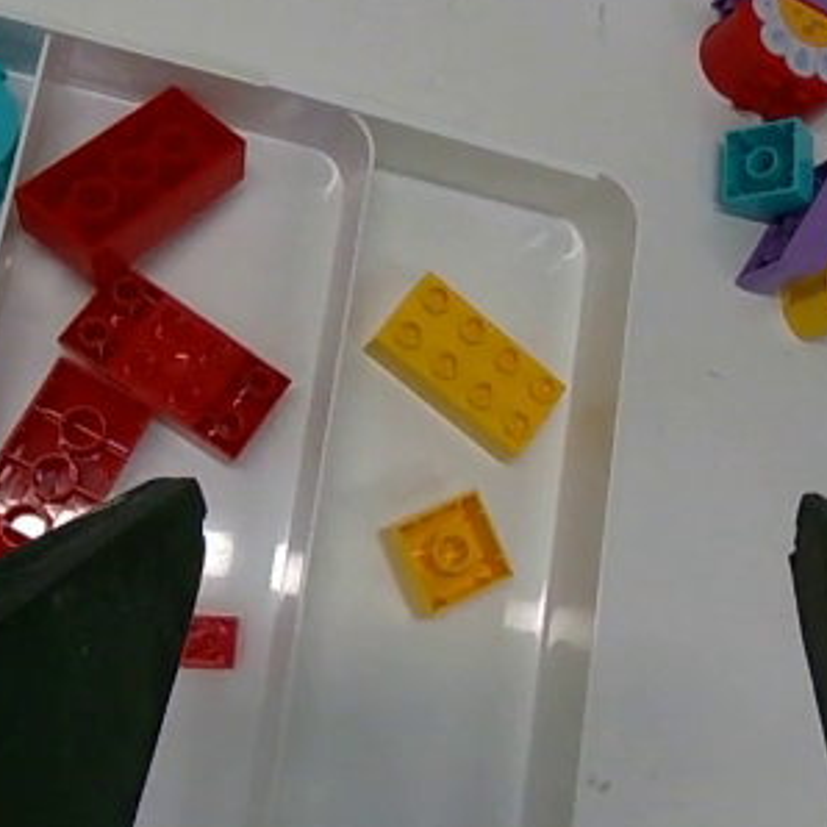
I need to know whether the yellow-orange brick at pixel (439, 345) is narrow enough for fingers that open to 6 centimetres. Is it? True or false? true
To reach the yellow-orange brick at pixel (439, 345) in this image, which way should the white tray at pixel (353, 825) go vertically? up
